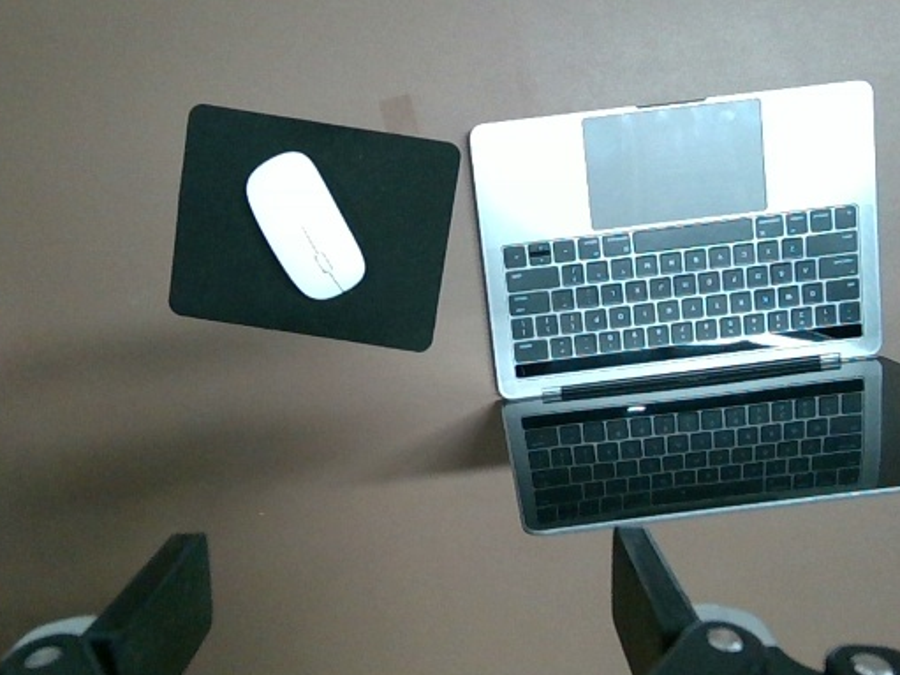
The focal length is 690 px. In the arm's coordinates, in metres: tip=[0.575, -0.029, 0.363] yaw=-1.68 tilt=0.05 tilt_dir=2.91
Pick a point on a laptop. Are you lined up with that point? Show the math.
Laptop: pixel (673, 245)
Going straight down, the gripper lands at: (448, 302)
Gap right in the image ≈ 0.171 m
Gap up in the image ≈ 0.042 m
Image right, in the arm's axes = (cos(yaw), sin(yaw)) = (cos(-1.68), sin(-1.68)) = (-0.109, -0.994)
Image up, in the arm's axes = (-sin(yaw), cos(yaw)) = (0.994, -0.109)
Move = gap right × image right + gap up × image up = 0.171 × (-0.109, -0.994) + 0.042 × (0.994, -0.109) = (0.023, -0.175) m
Target = tip + move = (0.575, -0.029) + (0.023, -0.175) = (0.598, -0.204) m
Length of the move = √(0.023² + (-0.175)²) = 0.177 m
Lined up (within 0.02 m)? 0.177 ≥ 0.02, so no
